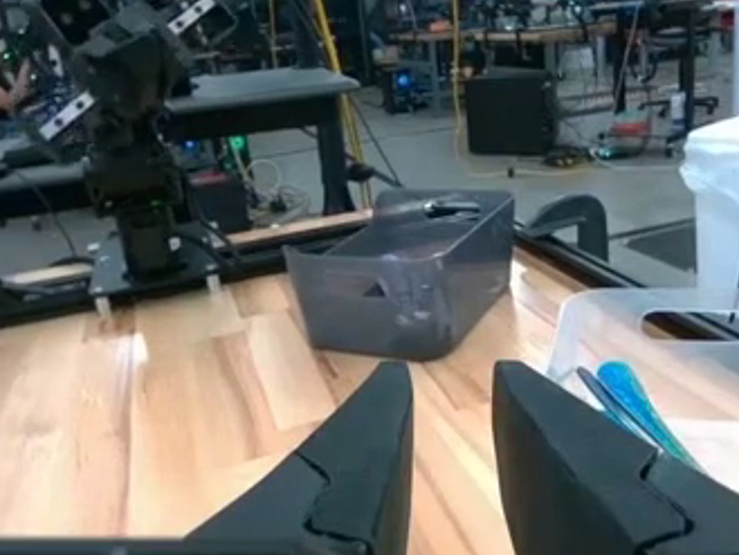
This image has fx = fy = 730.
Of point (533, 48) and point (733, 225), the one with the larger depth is point (533, 48).
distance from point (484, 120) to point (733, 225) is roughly 9.3 ft
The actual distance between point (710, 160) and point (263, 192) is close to 7.3 ft.
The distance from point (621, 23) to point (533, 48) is 2.5 ft.
